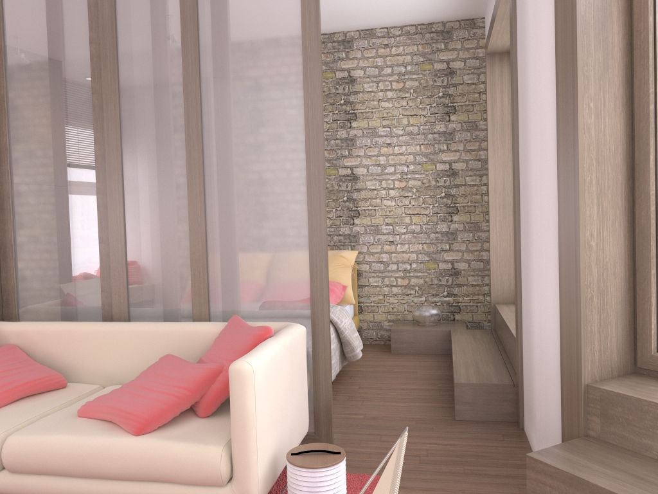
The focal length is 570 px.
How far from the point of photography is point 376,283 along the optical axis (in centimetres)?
591

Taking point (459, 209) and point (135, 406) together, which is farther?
point (459, 209)

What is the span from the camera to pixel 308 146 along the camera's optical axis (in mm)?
3094

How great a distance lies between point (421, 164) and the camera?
5771 millimetres

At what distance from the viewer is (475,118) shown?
565 cm

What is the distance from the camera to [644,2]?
267 centimetres

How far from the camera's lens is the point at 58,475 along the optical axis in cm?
232

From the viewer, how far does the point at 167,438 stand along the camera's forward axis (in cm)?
223

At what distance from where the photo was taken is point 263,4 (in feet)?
10.2

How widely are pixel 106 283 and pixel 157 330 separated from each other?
65 centimetres

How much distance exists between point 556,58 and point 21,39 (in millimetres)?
3120

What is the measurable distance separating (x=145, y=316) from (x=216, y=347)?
0.84 m

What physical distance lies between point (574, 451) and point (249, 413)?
4.68 feet

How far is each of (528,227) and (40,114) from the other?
297 centimetres

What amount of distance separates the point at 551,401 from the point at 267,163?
1921mm

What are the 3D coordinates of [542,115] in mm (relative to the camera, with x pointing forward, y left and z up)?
(2791, -1046, 644)

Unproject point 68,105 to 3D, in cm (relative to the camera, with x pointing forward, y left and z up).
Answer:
(349, 159, 87)

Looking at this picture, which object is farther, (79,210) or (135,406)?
(79,210)

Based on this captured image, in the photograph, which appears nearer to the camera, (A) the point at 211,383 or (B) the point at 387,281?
(A) the point at 211,383

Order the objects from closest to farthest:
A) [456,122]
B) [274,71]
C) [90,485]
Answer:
[90,485] → [274,71] → [456,122]

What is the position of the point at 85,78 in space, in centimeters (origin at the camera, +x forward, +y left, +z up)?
(346, 147, 102)

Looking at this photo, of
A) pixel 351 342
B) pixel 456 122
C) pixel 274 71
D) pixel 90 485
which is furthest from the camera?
pixel 456 122

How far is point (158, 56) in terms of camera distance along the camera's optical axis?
130 inches
